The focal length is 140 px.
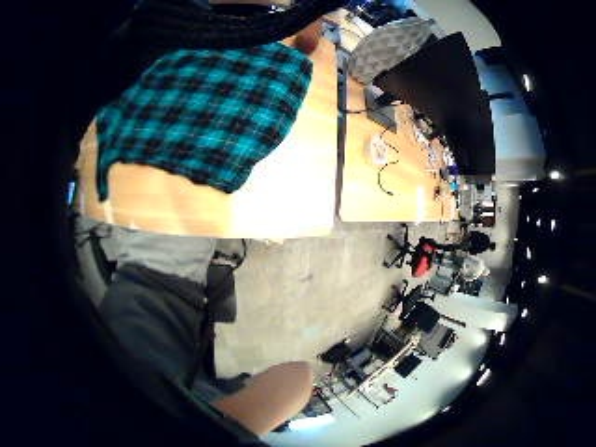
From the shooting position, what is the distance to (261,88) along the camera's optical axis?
0.277 meters

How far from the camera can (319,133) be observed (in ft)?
1.274

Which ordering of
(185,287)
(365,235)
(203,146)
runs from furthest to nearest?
(365,235) → (185,287) → (203,146)

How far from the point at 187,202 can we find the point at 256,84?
0.320 meters

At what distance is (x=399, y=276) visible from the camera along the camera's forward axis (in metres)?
1.870

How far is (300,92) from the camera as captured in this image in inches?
12.99

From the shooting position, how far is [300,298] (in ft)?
3.975

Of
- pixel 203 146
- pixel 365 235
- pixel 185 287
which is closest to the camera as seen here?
pixel 203 146

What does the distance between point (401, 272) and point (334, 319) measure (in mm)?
1364

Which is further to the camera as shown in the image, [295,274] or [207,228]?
[295,274]

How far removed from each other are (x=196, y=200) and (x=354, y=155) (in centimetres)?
51.3

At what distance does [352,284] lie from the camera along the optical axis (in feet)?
4.778

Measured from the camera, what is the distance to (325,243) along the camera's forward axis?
1308 millimetres

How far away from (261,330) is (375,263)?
4.889 feet

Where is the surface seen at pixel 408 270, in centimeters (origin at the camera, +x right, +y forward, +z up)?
(189.9, 199.6, -119.0)

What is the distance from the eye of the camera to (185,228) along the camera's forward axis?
0.274 meters

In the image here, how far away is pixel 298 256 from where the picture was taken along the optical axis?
1208 mm

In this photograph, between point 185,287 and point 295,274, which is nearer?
point 185,287

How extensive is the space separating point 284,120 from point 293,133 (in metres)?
0.049

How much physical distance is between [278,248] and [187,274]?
79.6cm

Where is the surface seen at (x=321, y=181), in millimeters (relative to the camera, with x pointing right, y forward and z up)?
(57, 395, 61)

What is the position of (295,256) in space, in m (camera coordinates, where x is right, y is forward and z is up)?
(-0.049, 1.196, -0.454)
